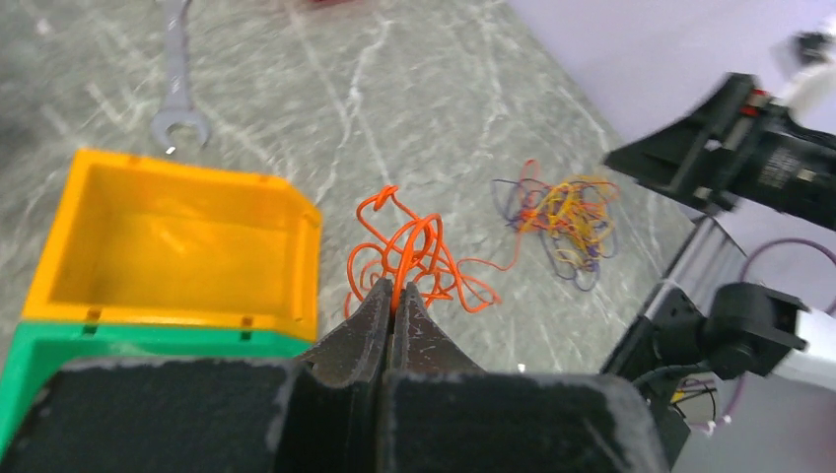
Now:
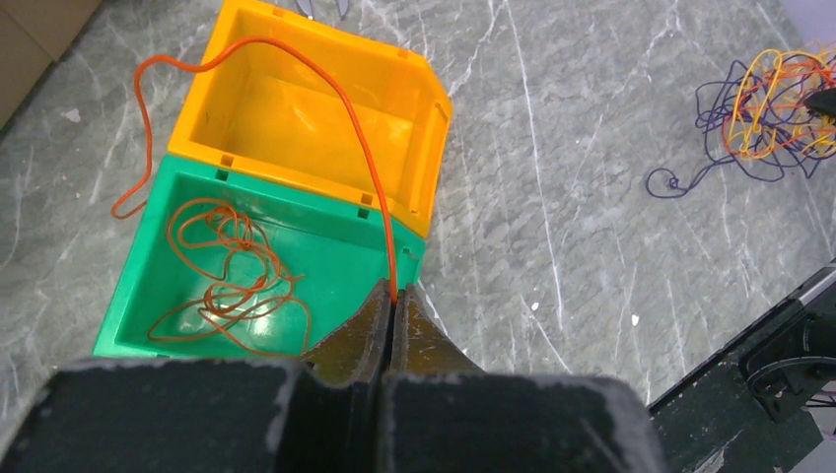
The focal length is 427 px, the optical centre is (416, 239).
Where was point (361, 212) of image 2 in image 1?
[243, 334]
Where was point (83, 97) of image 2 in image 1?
out of view
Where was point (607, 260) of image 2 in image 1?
[487, 320]
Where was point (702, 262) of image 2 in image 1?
[565, 303]
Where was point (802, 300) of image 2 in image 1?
[648, 315]
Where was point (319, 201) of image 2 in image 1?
[199, 334]
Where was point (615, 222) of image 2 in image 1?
[487, 284]
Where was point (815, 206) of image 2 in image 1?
[637, 235]
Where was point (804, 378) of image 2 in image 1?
[664, 382]
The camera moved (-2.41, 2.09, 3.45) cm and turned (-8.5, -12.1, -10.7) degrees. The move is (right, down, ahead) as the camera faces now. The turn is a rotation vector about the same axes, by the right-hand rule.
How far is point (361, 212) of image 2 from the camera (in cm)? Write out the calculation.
Match in image 1: (243, 334)
Lens distortion: small
Corrected for the turn = (243, 334) rotated by (8.5, 12.1, 10.7) degrees = (335, 243)
Shift in y = 243 − 212 = 31 px
Pixels from centre = 243 − 239 = 4 px
Depth = (focal length × move down − pixels from centre × move ahead) ÷ shift = (427 × 2.09 − 4 × 3.45) ÷ 31 = (892.43 − 13.8) ÷ 31 = 878.63 ÷ 31 = 28.3 cm
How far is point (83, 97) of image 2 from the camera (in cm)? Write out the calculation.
Match in image 1: out of view, so can't triangulate
Estimated depth ≈ 31.8 cm
